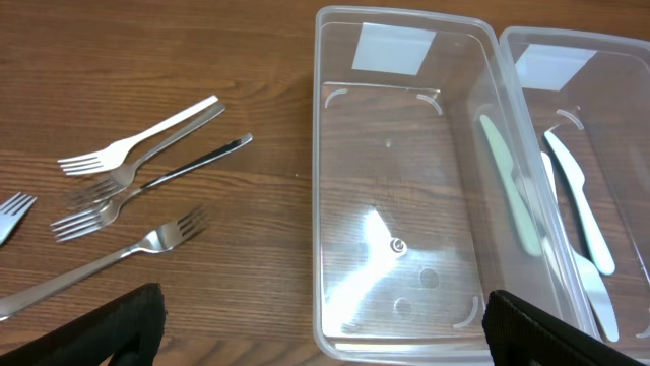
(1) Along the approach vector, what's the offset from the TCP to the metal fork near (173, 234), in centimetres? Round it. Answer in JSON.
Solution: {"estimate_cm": 18}
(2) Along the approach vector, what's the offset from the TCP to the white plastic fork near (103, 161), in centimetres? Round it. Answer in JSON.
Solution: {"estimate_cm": 24}
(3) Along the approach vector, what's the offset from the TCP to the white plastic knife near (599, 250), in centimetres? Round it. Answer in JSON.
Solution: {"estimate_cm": 21}
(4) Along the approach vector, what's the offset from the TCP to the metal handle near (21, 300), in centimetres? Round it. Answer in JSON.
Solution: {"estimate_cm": 13}
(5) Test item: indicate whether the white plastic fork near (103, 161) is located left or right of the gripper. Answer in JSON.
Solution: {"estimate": "left"}
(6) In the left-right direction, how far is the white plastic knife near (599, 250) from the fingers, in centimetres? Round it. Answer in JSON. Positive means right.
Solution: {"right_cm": 29}
